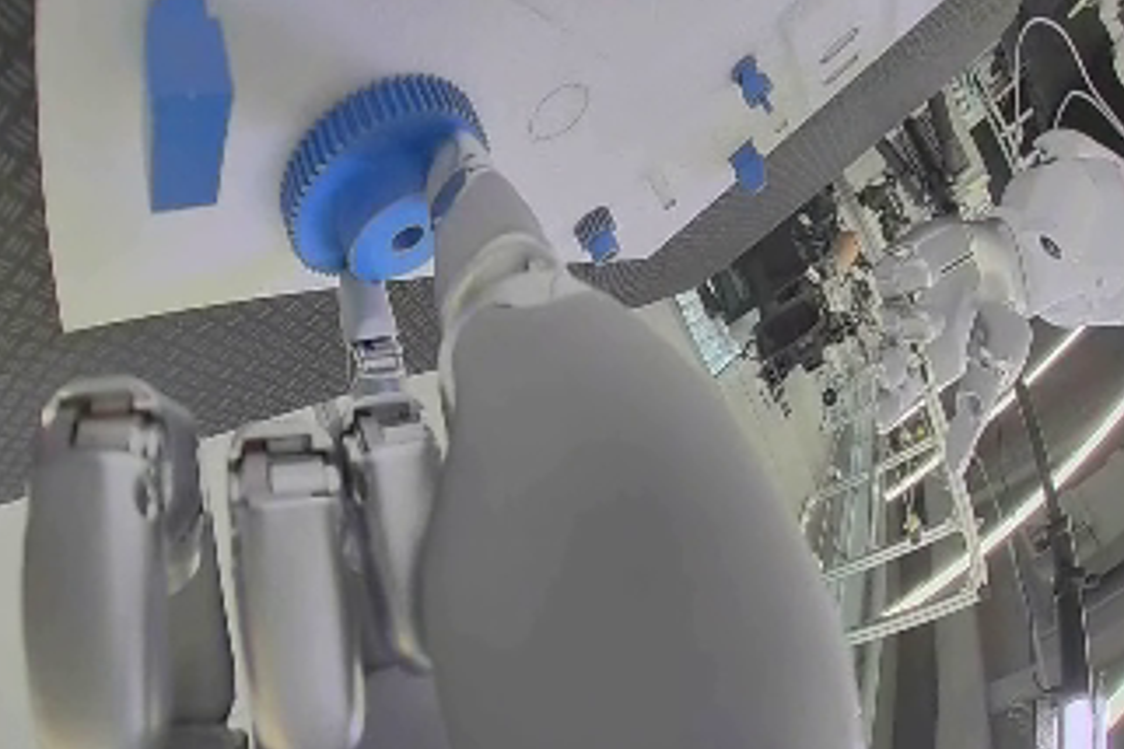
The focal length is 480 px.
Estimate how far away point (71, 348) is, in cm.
12.2
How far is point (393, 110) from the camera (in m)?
0.104
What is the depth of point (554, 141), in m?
0.168
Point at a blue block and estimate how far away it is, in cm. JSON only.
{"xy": [190, 96], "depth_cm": 5.5}
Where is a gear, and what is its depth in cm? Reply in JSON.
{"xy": [386, 169], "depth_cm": 11.3}
